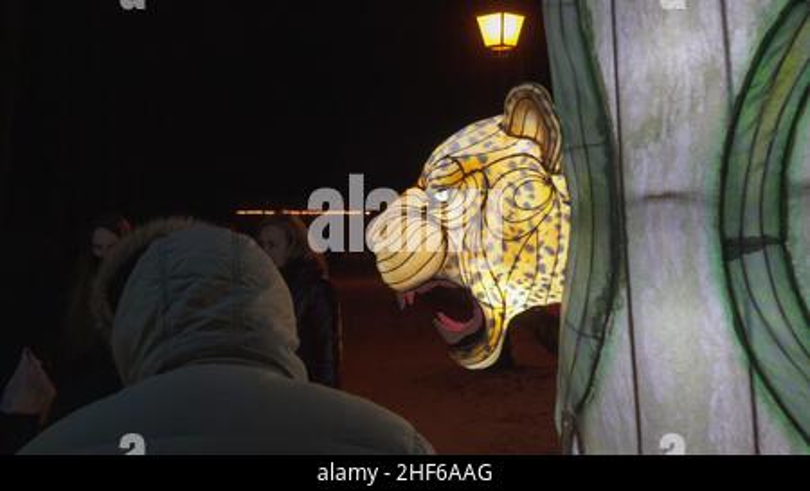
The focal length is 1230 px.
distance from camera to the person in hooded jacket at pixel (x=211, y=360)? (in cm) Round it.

193cm

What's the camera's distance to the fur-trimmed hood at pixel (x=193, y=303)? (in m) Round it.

1.99m

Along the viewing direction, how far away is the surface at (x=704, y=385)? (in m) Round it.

1.94m

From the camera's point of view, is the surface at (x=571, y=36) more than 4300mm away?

nope

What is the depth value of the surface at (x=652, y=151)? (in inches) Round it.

77in

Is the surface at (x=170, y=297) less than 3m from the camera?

yep

